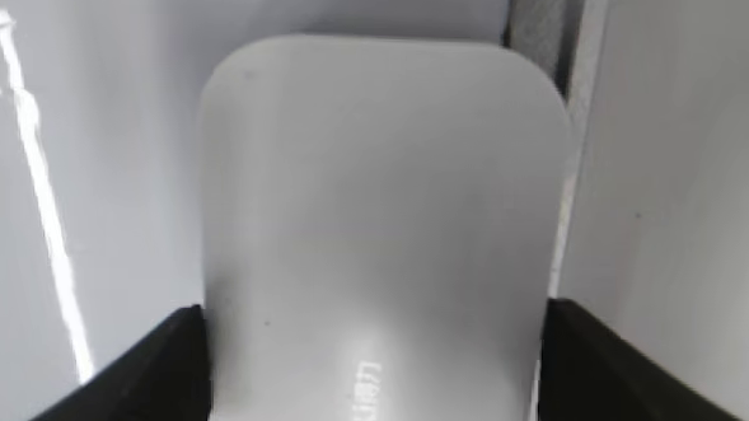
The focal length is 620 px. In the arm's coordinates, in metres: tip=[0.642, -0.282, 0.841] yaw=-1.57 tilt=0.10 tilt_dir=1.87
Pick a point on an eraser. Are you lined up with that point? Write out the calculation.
Eraser: pixel (377, 214)
Where the gripper would land: (373, 345)
Error right in the picture ≈ 0.001 m
Error up in the picture ≈ 0.032 m
Picture right, in the arm's axes = (cos(yaw), sin(yaw)) = (cos(-1.57), sin(-1.57)) = (0.001, -1.000)
Picture up, in the arm's axes = (-sin(yaw), cos(yaw)) = (1.000, 0.001)
Move = error right × picture right + error up × picture up = 0.001 × (0.001, -1.000) + 0.032 × (1.000, 0.001) = (0.032, -0.001) m
Goal = tip + move = (0.642, -0.282) + (0.032, -0.001) = (0.674, -0.283) m
Length of the move = √(0.032² + (-0.001)²) = 0.032 m
Lined up (within 0.02 m)? 0.032 ≥ 0.02, so no
